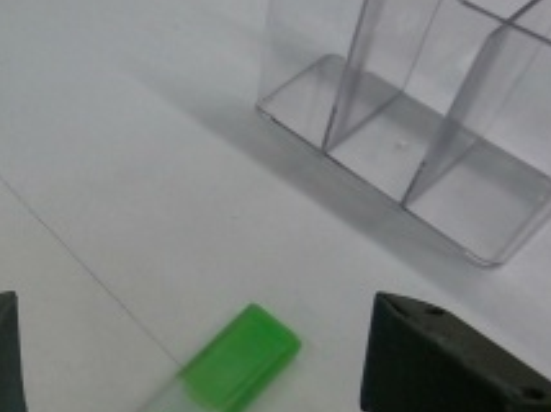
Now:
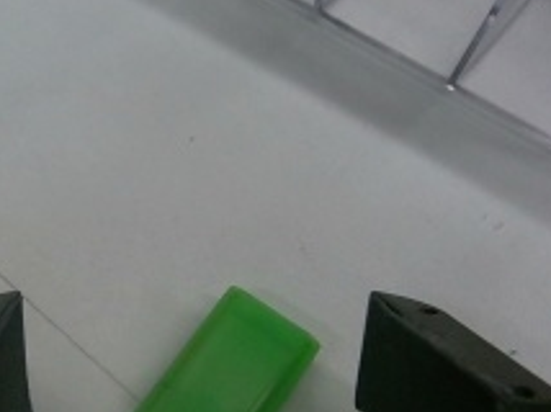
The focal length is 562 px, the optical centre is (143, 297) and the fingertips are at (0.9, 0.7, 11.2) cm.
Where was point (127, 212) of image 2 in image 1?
[187, 256]
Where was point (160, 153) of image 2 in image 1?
[213, 223]
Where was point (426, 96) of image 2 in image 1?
[385, 212]
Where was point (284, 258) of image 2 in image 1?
[286, 297]
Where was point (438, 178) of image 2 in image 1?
[388, 262]
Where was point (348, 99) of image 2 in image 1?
[336, 207]
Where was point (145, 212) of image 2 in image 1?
[199, 258]
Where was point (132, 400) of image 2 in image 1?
[178, 369]
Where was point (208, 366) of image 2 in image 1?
[233, 345]
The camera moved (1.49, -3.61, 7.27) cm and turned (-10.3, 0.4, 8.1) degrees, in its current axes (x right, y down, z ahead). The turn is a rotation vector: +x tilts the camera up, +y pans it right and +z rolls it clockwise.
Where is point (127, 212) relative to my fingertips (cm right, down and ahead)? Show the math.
Match in image 1: (187, 256)
Lens distortion: small
Corrected for the turn = (187, 256) rotated by (10.3, -0.4, -8.1) degrees = (171, 147)
Disparity in y = 147 − 212 = -65 px
Pixels from centre = 147 − 297 = -150 px
Depth = (focal length × move down − pixels from centre × move ahead) ÷ disparity = (562 × (-3.61) − (-150) × 7.27) ÷ (-65) = (-2028.82 − (-1090.5)) ÷ (-65) = -938.32 ÷ (-65) = 14.4 cm
Right of the camera = (x − centre x) × depth ÷ focal length = (127 − 143) × 14.4 ÷ 562 = -0.4 cm
Down from the camera = (y − centre y) × depth ÷ focal length = (212 − 297) × 14.4 ÷ 562 = -2.2 cm
Offset = (right, down, depth) − fingertips = (-0.4, -2.2, 14.4) − (0.9, 0.7, 11.2) = (-1.3, -2.9, 3.2) cm
Between the fingers? no
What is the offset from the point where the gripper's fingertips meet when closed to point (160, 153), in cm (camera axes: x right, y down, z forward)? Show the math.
Match in image 1: (213, 223)
Lens distortion: small
Corrected for the turn = (213, 223) rotated by (10.3, -0.4, -8.1) degrees = (193, 108)
Disparity in y = 108 − 153 = -45 px
Pixels from centre = 108 − 297 = -189 px
Depth = (focal length × move down − pixels from centre × move ahead) ÷ disparity = (562 × (-3.61) − (-189) × 7.27) ÷ (-45) = (-2028.82 − (-1374.03)) ÷ (-45) = -654.79 ÷ (-45) = 14.6 cm
Right of the camera = (x − centre x) × depth ÷ focal length = (160 − 143) × 14.6 ÷ 562 = 0.4 cm
Down from the camera = (y − centre y) × depth ÷ focal length = (153 − 297) × 14.6 ÷ 562 = -3.7 cm
Offset = (right, down, depth) − fingertips = (0.4, -3.7, 14.6) − (0.9, 0.7, 11.2) = (-0.5, -4.4, 3.4) cm
Between the fingers? no
